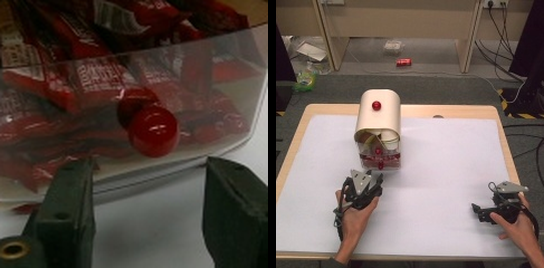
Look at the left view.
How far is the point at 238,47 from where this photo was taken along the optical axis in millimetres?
146

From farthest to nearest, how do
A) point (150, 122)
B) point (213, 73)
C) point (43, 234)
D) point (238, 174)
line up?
point (213, 73) > point (150, 122) > point (238, 174) > point (43, 234)

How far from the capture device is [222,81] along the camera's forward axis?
15.2 centimetres

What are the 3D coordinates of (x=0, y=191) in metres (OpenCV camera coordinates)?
(-0.051, 0.022, 0.140)

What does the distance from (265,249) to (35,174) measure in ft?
0.31

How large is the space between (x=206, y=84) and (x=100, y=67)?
43 millimetres

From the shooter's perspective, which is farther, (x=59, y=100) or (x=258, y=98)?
(x=258, y=98)

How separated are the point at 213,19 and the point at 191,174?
8.0cm

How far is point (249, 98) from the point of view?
0.16 metres

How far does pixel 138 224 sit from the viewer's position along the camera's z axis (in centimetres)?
16.6

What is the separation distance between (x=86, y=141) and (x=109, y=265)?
5.2 cm

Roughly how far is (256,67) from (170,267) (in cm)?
8.8

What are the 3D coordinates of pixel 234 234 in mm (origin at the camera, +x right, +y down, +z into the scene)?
(22, 22, 82)

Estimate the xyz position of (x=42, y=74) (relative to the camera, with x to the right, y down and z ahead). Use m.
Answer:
(-0.031, -0.020, 0.127)

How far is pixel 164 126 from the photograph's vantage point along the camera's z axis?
4.83 inches

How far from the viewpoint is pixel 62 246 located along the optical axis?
71 mm

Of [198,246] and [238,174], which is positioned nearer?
[238,174]

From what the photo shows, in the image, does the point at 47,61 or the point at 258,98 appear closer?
the point at 47,61

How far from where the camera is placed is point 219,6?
144mm

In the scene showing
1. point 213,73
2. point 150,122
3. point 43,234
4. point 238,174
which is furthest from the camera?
point 213,73

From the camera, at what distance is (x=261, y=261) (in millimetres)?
73

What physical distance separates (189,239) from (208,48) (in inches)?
3.12

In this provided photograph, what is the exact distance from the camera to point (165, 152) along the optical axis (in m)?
0.13
